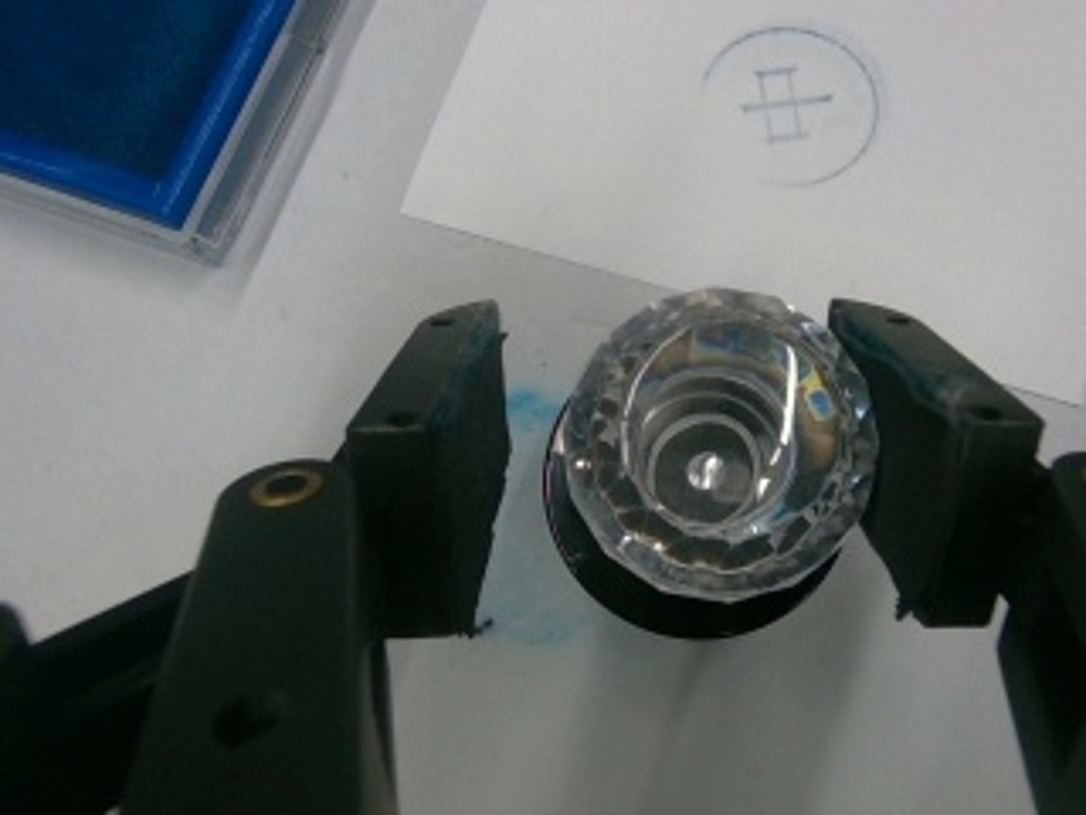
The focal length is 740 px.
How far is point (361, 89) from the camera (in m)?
0.166
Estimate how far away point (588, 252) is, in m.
0.155
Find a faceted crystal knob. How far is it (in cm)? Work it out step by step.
Pixel: (717, 439)
Opposite edges: (635, 574), (806, 317)
Apparent size = √((806 - 635)² + (574 - 317)²) = 309 px
Physical size ≈ 3.9 cm
Depth = focal length · physical size / apparent size = 740 · 3.9 / 309 = 9.3 cm
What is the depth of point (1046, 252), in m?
0.152
